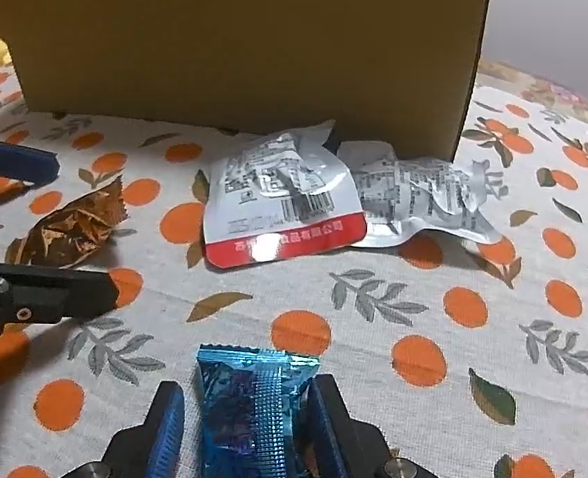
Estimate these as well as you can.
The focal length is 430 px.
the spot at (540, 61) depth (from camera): 169.7 centimeters
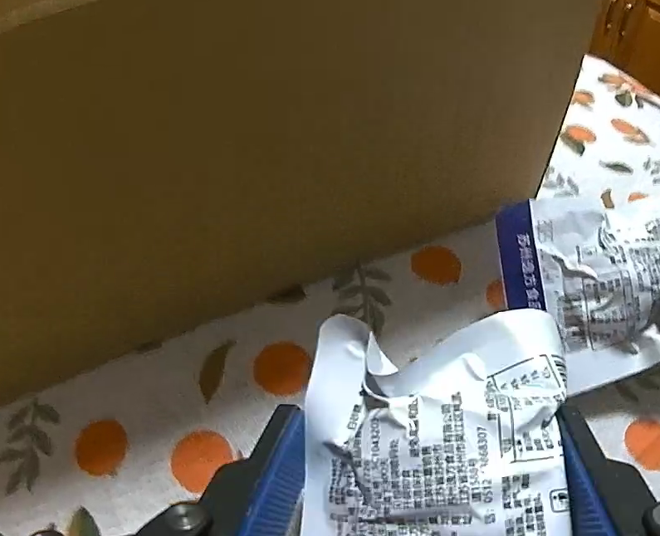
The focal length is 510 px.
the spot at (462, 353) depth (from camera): 11.4 centimeters
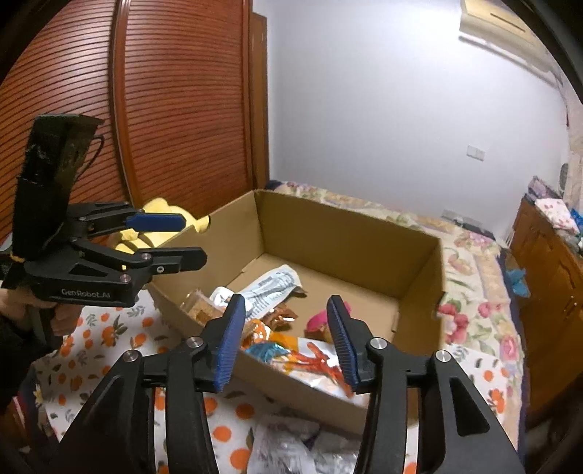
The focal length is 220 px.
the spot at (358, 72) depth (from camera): 138.1 centimeters
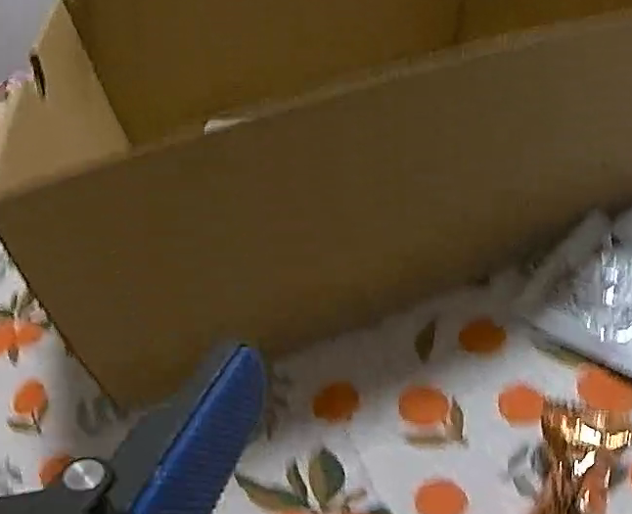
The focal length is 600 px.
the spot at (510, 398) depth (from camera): 23.0 centimeters
